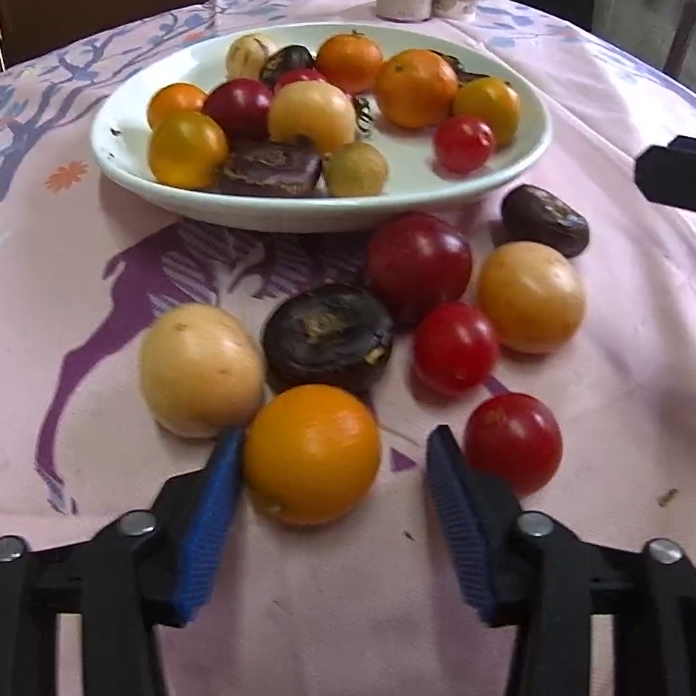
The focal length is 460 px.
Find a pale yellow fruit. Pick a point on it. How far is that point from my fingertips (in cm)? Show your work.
Where the fingertips would meet: pixel (334, 444), depth: about 13.1 cm
Pale yellow fruit: pixel (200, 360), depth: about 12.1 cm
Ahead = object depth - fingertip depth = 12.1 - 13.1 = -1.0 cm
Right of the fingertips: about -3.7 cm
Down from the fingertips: about -2.5 cm
Distance = sqrt(ahead^2 + right^2 + down^2) = sqrt((-1.0)^2 + (-3.7)^2 + (-2.5)^2) = 4.6 cm
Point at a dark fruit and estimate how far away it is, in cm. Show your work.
Location: (331, 333)
Edge pixels: (262, 331), (392, 342)
Apparent span = sqrt((392 - 262)^2 + (342 - 331)^2) = 130 px
Actual span: about 4.1 cm
Distance from the camera = focal length * actual span / apparent span = 460 * 4.1 / 130 = 14.5 cm
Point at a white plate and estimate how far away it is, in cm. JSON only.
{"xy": [117, 129], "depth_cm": 22.3}
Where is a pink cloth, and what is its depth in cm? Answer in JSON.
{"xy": [335, 667], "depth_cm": 9.5}
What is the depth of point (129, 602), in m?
0.05
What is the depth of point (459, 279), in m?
0.15
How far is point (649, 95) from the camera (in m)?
0.31
